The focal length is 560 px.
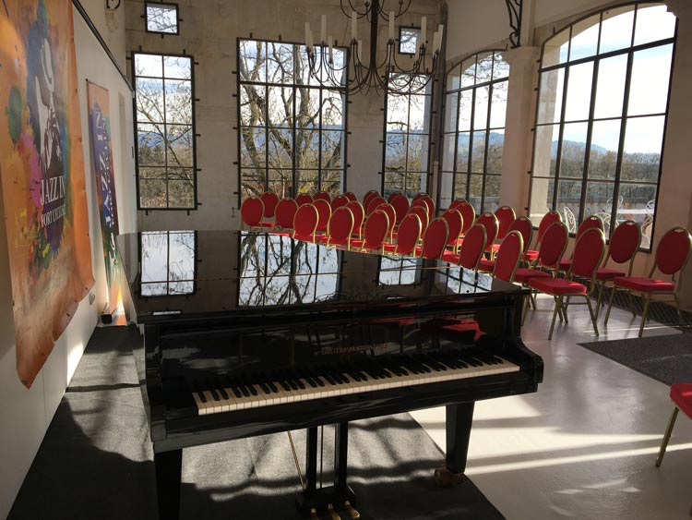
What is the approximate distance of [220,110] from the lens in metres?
10.9

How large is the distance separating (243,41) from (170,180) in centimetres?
307

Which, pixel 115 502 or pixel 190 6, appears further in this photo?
pixel 190 6

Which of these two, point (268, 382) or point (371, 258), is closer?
point (268, 382)

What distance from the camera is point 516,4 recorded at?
9.16 m

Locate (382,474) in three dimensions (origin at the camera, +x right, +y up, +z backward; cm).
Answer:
(18, -107, -278)

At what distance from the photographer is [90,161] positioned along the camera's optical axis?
499cm

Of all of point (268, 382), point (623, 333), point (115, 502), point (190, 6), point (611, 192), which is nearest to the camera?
point (268, 382)

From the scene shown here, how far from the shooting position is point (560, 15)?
830 cm

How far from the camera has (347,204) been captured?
8438 millimetres

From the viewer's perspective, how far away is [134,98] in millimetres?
10461

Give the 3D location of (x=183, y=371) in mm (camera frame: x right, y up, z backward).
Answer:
(-551, -378, -1880)

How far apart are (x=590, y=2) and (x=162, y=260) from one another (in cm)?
723

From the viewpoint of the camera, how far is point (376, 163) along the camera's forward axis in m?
12.0

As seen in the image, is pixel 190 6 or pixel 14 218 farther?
pixel 190 6

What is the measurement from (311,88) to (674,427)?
9423 mm

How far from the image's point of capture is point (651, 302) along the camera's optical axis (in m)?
6.61

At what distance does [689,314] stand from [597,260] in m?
1.67

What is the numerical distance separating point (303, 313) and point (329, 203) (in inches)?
281

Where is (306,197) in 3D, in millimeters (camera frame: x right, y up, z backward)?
(-671, 1074, -9500)

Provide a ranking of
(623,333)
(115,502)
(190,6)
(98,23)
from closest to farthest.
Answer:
(115,502), (623,333), (98,23), (190,6)

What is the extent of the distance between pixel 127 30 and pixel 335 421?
34.1 ft

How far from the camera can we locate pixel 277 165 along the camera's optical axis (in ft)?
37.2
